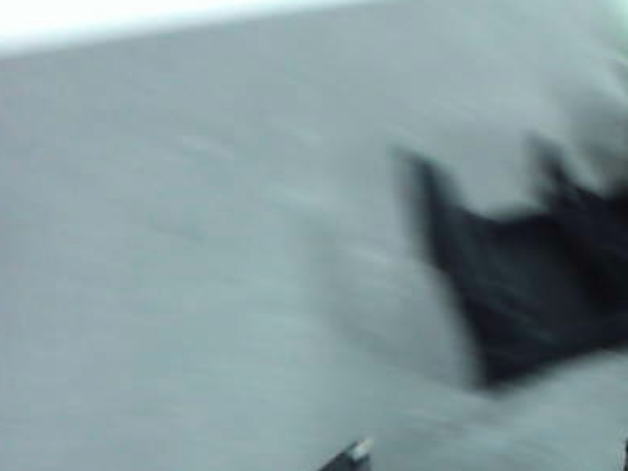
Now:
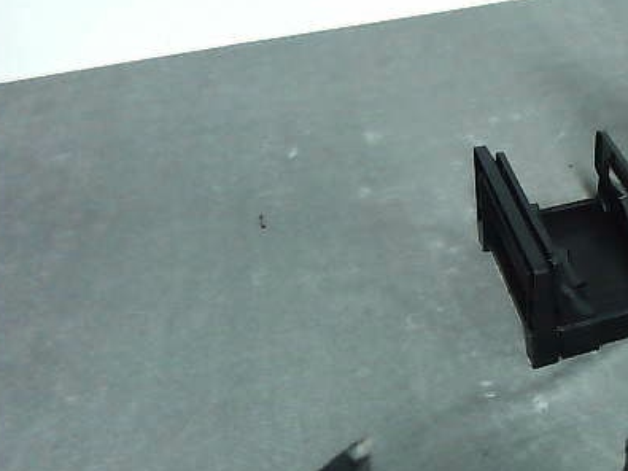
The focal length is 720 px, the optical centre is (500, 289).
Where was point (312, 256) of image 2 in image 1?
[247, 273]
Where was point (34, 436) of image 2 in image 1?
out of view
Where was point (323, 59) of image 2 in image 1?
[259, 51]
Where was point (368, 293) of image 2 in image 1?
[307, 314]
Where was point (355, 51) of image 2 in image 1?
[293, 43]
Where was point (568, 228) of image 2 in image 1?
[519, 240]
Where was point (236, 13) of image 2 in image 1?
[163, 1]
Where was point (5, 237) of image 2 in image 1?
out of view
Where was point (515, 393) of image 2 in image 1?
[465, 423]
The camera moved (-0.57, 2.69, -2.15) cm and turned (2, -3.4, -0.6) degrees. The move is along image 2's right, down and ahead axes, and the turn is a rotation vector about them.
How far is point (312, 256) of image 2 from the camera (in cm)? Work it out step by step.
In image 1: (247, 273)
Lens distortion: small
Without the rotation = (247, 273) rotated by (-2, 3.4, 0.6) degrees = (294, 296)
Shift in y = 296 - 256 = 40 px
Pixels from centre = 296 - 289 = 7 px
Depth = (focal length * move down - pixels from centre * move ahead) / shift = (720 * 2.69 - 7 * (-2.15)) / 40 = (1936.8 - (-15.05)) / 40 = 1951.85 / 40 = 48.8 cm
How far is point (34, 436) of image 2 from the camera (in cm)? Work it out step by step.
In image 1: out of view, so can't triangulate
Estimated depth: about 40.2 cm
